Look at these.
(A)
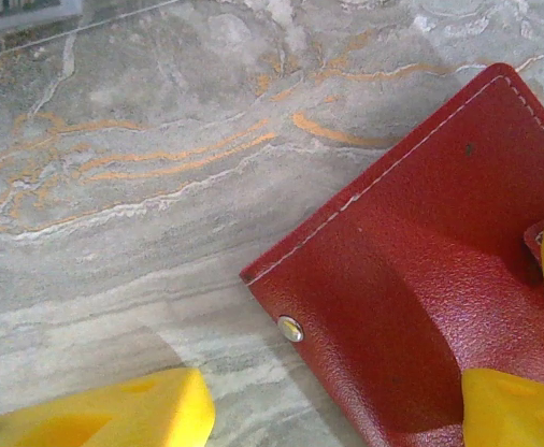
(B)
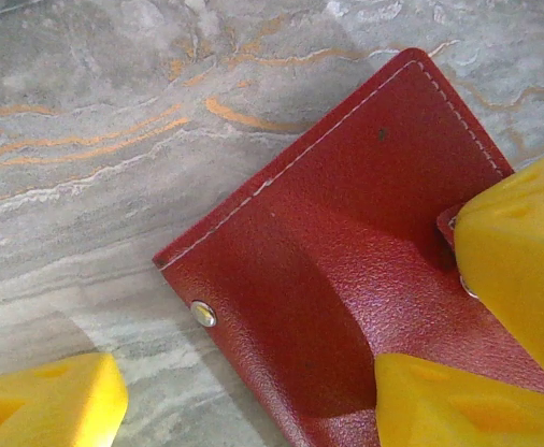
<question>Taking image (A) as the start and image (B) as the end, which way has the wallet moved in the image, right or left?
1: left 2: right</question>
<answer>1</answer>
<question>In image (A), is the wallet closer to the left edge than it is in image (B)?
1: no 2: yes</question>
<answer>1</answer>
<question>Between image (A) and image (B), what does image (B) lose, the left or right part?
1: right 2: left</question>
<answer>2</answer>
